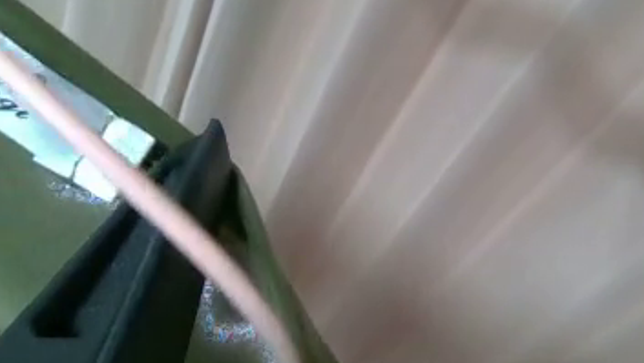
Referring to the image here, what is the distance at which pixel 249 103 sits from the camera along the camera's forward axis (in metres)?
0.805

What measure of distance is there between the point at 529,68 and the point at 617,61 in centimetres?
8.5

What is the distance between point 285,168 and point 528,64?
38.7cm

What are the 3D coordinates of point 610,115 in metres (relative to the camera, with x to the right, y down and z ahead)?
(0.284, -0.065, 0.548)

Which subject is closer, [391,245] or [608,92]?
[608,92]

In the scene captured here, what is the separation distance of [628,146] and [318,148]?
387 mm

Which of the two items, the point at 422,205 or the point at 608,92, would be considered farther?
the point at 422,205

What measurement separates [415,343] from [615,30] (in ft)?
1.994

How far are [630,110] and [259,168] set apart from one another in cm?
51.5

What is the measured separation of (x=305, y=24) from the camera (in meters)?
0.686

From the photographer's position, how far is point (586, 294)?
0.677 meters

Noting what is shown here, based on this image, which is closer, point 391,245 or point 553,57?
point 553,57

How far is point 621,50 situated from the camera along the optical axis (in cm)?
50.6

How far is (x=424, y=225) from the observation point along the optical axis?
77.8 cm

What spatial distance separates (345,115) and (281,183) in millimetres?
181

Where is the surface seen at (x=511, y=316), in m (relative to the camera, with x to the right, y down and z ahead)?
(0.258, 0.183, 0.775)

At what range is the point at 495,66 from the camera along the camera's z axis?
1.936 feet

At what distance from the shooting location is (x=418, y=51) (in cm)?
62.6

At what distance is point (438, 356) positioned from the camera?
0.923m

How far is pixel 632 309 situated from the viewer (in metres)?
0.648

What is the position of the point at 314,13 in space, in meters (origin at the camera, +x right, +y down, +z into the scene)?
(-0.006, -0.190, 0.673)
